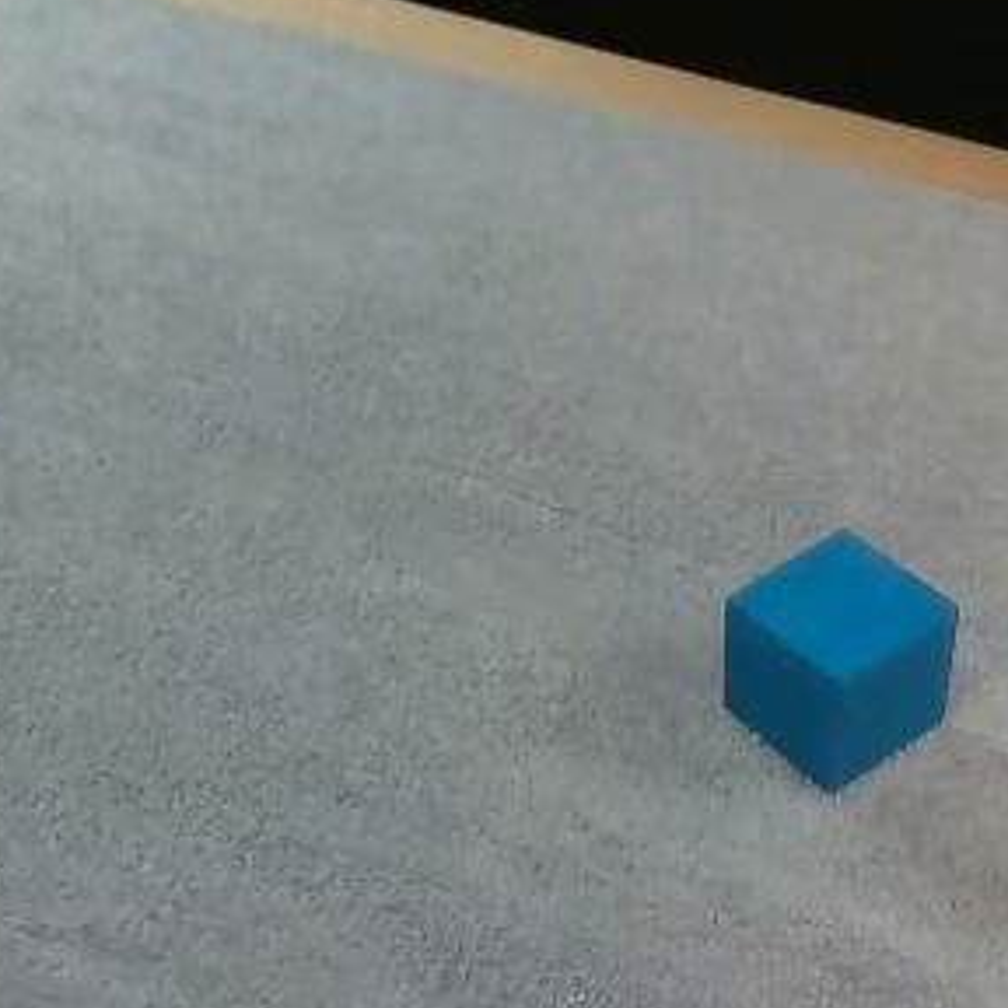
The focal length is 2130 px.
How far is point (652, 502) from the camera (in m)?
0.62
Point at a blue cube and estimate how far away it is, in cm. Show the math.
Location: (834, 659)
Edges: (760, 574), (918, 733)
Span in pixels = √((918 − 760)² + (733 − 574)²) = 224 px
Real span ≈ 5.6 cm
Depth = focal length × real span / span in pixels = 2130 × 5.6 / 224 = 53.2 cm
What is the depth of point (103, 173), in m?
0.77
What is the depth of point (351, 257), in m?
0.72
